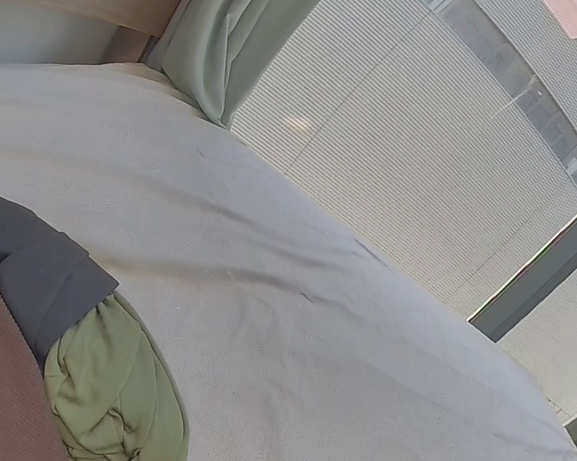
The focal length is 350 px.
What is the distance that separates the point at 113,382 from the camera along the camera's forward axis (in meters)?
0.23

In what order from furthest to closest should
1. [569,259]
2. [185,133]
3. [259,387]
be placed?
[569,259] > [185,133] > [259,387]

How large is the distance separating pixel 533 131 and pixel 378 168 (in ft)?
2.02

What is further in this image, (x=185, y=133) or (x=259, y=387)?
(x=185, y=133)

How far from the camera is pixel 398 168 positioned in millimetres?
1218

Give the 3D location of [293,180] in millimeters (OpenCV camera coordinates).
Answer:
(14, -174, 1257)

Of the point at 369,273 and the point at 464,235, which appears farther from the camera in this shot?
the point at 464,235

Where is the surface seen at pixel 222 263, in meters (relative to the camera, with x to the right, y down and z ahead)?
(-0.089, 0.043, 0.488)

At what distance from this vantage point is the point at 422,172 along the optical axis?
121.3 cm

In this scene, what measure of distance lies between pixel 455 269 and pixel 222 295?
115.9 cm

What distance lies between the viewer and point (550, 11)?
96.6cm

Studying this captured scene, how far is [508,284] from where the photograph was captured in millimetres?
1299

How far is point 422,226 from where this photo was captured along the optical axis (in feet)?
4.17

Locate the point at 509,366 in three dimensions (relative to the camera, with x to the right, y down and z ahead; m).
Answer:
(0.830, 0.507, 1.079)

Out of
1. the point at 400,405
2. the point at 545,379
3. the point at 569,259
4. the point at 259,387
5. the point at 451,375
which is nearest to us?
the point at 259,387

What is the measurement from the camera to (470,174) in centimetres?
119.3

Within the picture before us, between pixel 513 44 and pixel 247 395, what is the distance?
135.8 centimetres

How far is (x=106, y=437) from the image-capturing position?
0.20 meters

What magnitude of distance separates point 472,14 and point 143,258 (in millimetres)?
1239

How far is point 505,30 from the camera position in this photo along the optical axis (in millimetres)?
1020

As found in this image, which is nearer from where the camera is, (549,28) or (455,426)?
(455,426)

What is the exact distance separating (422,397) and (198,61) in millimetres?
977

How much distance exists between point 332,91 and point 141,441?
3.739 feet
